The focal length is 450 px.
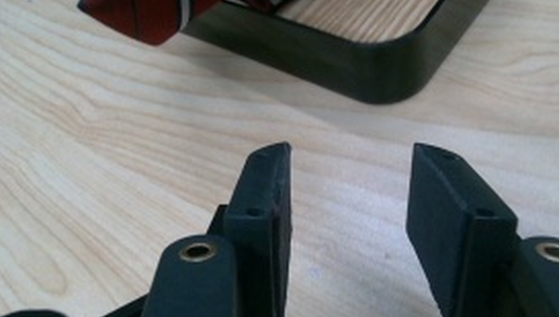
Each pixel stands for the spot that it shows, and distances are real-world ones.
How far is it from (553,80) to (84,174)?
7.23 inches

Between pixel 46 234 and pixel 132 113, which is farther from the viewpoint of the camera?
pixel 132 113

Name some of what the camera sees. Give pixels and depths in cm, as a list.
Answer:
- tray wall [373,60]: 14.6 cm

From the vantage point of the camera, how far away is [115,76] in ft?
0.728

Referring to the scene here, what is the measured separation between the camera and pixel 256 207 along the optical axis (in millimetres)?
77

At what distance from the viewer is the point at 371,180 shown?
14.8 centimetres

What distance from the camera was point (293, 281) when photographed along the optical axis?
136 mm

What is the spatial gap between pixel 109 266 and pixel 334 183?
0.083 meters

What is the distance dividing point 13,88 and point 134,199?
117 millimetres

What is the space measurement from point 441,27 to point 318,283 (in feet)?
0.316

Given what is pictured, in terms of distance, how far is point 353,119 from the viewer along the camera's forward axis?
166mm

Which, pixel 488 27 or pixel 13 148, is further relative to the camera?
pixel 13 148

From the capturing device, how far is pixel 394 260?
131 millimetres

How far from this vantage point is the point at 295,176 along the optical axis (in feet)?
0.519

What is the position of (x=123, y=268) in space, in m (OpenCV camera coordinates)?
(-0.053, 0.038, 0.157)

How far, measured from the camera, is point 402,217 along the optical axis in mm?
138

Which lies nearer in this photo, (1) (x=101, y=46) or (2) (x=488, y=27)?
(2) (x=488, y=27)

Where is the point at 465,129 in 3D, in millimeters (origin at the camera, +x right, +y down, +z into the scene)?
(64, -10, 149)
